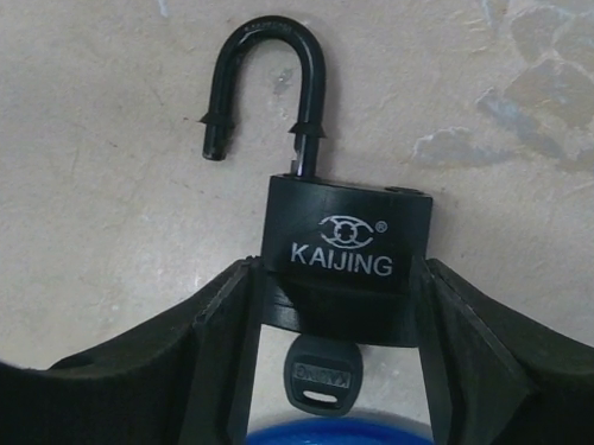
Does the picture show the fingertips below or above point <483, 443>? The fingertips appear above point <483, 443> in the picture.
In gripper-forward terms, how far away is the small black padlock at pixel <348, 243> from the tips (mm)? The small black padlock at pixel <348, 243> is 17 millimeters ahead.
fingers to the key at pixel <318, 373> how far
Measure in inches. Around 1.6 inches to the key at pixel <318, 373>.
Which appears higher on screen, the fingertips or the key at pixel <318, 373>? The fingertips are higher in the photo.
